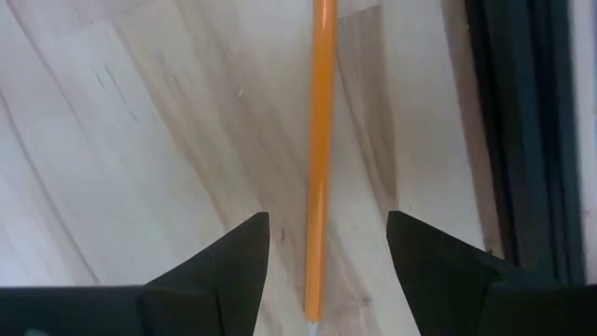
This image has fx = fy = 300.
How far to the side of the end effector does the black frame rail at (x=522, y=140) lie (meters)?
Right by 0.068 metres.
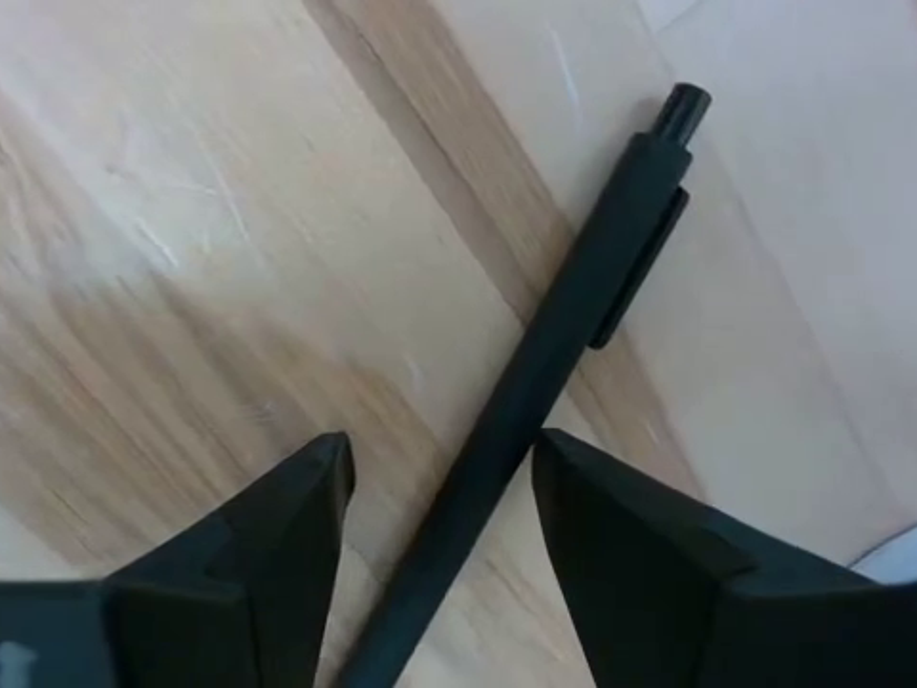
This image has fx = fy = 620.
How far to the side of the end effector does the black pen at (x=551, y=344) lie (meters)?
Right by 0.019 metres.
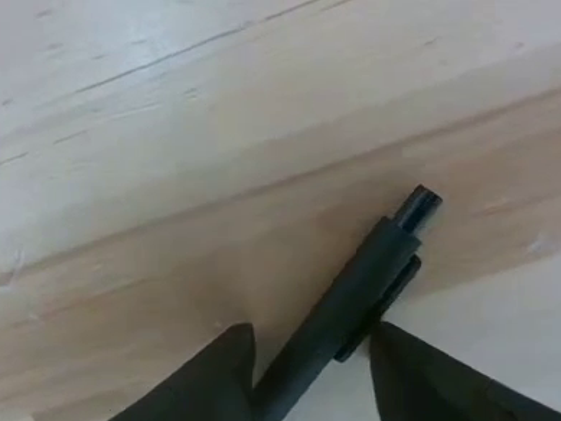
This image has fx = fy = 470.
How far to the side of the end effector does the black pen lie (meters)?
Right by 0.009 metres.
